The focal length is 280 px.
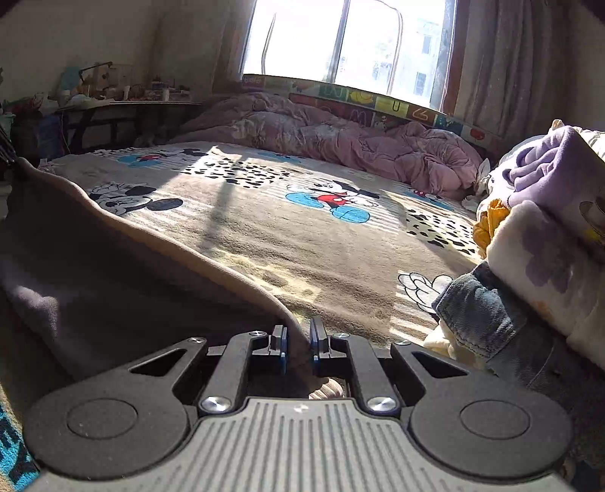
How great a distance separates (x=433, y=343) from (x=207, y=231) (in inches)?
11.75

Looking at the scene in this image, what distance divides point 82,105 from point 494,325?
5.192 feet

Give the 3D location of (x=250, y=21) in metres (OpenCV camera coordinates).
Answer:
(-0.329, -1.553, 1.375)

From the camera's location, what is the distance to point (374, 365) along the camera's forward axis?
0.232ft

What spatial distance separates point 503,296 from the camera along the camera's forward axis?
0.175 m

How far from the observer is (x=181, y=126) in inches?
59.97

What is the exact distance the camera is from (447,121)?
1.245 metres

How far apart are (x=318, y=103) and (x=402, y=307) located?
1471mm

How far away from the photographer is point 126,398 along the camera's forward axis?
0.048 meters

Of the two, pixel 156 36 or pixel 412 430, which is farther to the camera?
pixel 156 36

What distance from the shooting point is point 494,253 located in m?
0.180

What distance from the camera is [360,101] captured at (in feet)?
4.484

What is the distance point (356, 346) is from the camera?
0.282ft

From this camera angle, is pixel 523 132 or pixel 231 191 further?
pixel 523 132

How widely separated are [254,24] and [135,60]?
95.0 centimetres

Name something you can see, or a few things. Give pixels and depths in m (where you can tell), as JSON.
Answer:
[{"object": "sweatpants", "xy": [113, 272]}, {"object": "window", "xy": [340, 42]}, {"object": "rumpled pink duvet", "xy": [340, 140], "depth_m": 1.201}]

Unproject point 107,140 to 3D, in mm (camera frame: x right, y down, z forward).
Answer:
(-1424, -856, 1605)

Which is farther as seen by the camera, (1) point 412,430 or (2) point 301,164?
(2) point 301,164
